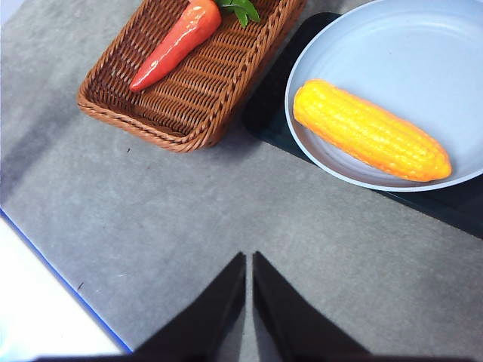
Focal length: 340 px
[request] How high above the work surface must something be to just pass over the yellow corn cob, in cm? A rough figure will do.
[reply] 5 cm
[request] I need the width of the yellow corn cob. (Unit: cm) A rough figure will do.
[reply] 4 cm
